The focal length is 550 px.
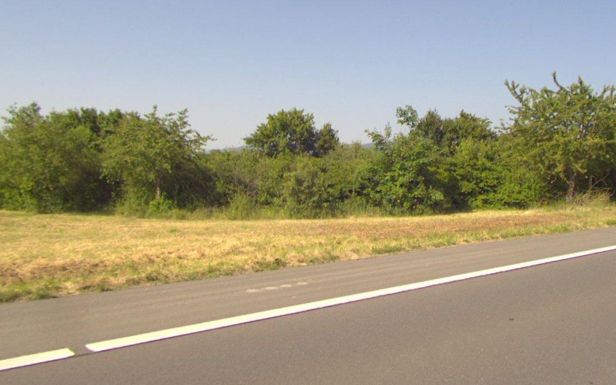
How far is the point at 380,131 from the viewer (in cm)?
3522

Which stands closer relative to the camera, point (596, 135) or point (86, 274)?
point (86, 274)

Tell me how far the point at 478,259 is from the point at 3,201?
37.3 m

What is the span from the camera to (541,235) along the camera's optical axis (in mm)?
14348

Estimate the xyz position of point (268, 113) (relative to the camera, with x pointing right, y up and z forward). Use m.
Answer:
(-4.23, 8.20, 58.95)

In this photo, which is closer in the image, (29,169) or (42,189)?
(29,169)

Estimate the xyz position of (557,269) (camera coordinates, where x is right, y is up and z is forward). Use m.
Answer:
(4.05, -1.19, 8.85)

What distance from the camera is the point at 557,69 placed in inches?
1360

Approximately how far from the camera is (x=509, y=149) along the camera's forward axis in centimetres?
4174

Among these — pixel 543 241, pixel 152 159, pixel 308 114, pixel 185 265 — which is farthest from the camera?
pixel 308 114

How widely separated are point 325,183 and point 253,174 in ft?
19.5

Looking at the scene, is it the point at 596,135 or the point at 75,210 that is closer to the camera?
the point at 596,135

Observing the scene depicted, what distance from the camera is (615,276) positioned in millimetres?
8277

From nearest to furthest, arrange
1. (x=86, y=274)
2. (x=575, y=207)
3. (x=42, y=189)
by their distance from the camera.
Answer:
(x=86, y=274)
(x=575, y=207)
(x=42, y=189)

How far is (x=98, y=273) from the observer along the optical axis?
923cm

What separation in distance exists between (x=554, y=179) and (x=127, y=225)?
96.8ft

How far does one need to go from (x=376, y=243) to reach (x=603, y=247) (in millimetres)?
4995

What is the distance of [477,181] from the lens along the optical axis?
39.7 m

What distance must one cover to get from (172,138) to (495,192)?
75.0 feet

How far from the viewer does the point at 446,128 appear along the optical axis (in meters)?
57.3

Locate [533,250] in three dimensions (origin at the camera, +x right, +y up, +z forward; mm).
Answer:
(4691, -1159, 11331)

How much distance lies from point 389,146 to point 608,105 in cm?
1422

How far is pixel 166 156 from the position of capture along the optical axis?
3267 centimetres
